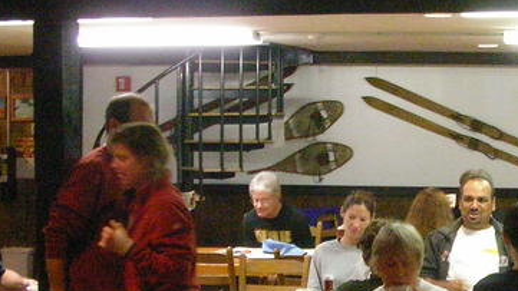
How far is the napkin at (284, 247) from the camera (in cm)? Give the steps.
Edge pixels: (261, 244), (306, 252)
Real size ≈ 31.1 cm
Apparent size = √((306 − 261)² + (252 − 244)²) = 46 px
Focal length ≈ 1260 px
Distance from the camera = focal length × real size ÷ apparent size = 1260 × 31.1 ÷ 46 = 851.9 cm
